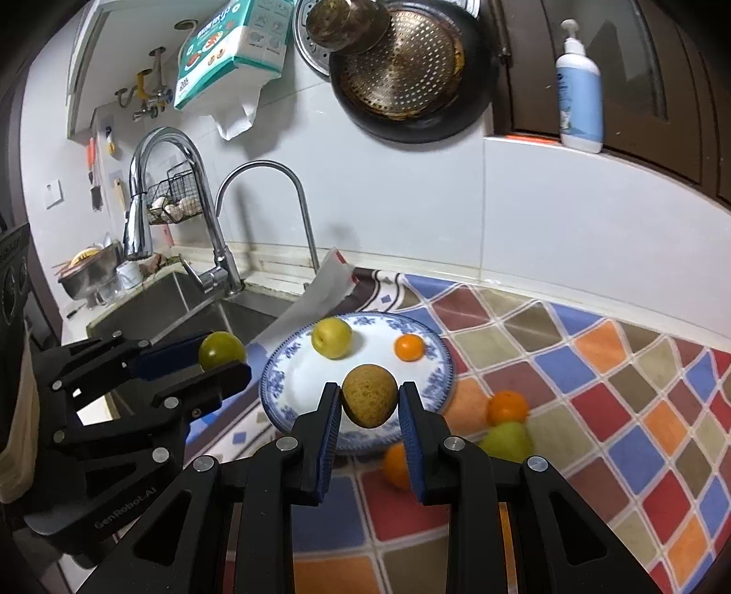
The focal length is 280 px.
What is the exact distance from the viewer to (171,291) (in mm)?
665

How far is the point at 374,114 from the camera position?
29.0 centimetres

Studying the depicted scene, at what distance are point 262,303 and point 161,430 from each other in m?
0.463

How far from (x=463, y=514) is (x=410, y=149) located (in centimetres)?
39.1

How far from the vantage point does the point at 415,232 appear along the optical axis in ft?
1.319

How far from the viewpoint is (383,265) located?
17.59 inches

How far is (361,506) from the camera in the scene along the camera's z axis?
19.1cm

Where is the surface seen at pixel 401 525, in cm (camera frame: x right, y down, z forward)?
(2.5, 16.5, 17.3)

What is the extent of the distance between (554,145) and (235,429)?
49.5cm

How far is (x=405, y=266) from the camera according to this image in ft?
1.415

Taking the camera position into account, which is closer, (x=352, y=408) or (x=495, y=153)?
(x=352, y=408)

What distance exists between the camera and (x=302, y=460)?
7.4 centimetres

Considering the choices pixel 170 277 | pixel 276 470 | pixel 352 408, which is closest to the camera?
pixel 276 470

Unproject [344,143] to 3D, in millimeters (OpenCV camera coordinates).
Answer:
(-39, -258, 370)

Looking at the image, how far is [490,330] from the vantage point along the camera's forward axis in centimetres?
35.9

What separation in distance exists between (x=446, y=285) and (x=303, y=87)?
0.393m

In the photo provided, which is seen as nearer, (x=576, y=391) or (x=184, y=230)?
(x=576, y=391)

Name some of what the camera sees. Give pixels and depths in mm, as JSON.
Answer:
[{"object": "yellow fruit", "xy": [331, 337], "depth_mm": 319}, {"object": "tiled counter", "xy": [594, 366], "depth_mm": 270}, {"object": "green apple", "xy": [505, 441], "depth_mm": 182}, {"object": "brown fruit", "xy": [369, 395], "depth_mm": 112}]
